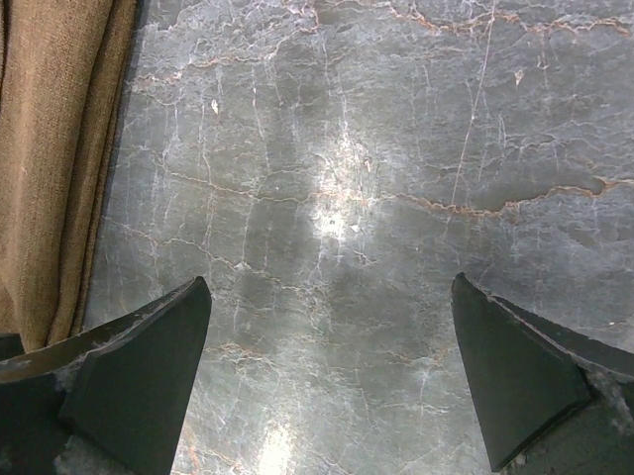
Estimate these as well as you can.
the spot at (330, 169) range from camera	6.5in
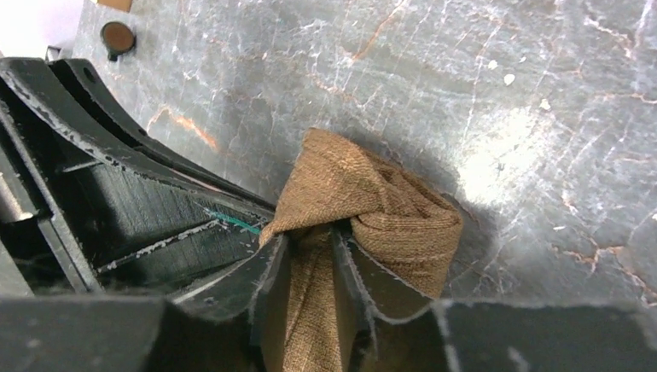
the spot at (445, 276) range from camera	5.1in
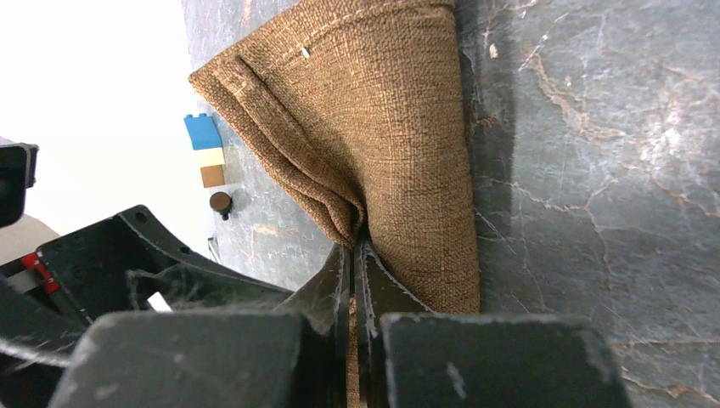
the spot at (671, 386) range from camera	3.1in
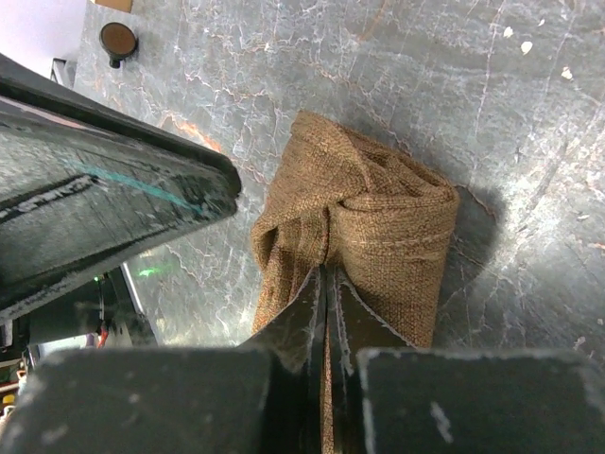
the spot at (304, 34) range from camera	6.8in
